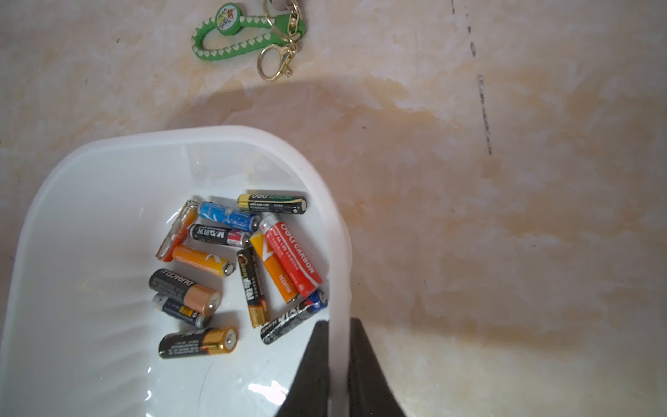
1. I want the depth gap: how far behind the spot at (379,336) is the spot at (161,369)?
30 mm
2. I want the depth gap: how far behind the spot at (116,362) is the spot at (67,55)?
87 mm
3. Report the depth value at the spot at (562,219).
113 mm
4. I want to know how far the spot at (591,403) is from the camera.
103 mm
5. Check whether the distance from the camera to the spot at (417,247) is below 200 mm.
yes
6. Based on this photo, what's the distance between the spot at (161,369) and the spot at (562,219)?
251 mm
7. Distance from the spot at (379,336) to the spot at (417,247)?
50 mm
